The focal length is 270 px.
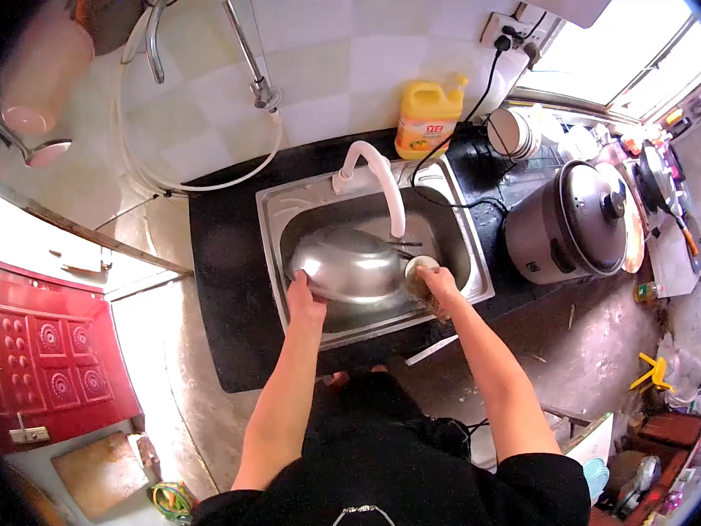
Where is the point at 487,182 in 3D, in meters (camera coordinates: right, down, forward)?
(0.392, -0.232, 0.676)

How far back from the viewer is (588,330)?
1165mm

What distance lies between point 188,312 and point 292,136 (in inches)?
44.90

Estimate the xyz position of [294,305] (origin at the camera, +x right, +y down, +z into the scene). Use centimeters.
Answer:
(-9.3, 7.0, 43.5)

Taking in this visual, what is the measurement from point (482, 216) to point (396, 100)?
0.372 metres

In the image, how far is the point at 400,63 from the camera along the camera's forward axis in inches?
16.95

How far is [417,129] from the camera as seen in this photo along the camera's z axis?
0.556 meters

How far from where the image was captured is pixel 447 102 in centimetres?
49.8

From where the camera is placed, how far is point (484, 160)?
685 mm

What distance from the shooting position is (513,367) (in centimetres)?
31.8

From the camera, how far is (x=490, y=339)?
0.371 m

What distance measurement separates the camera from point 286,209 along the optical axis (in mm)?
631

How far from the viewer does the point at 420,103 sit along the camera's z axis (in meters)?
0.501

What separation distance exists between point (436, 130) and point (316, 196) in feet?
1.096

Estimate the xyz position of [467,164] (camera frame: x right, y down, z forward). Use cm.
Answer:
(33.3, -28.5, 68.5)

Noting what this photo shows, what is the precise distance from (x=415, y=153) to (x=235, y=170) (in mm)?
449

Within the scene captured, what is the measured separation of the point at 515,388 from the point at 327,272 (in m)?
0.394
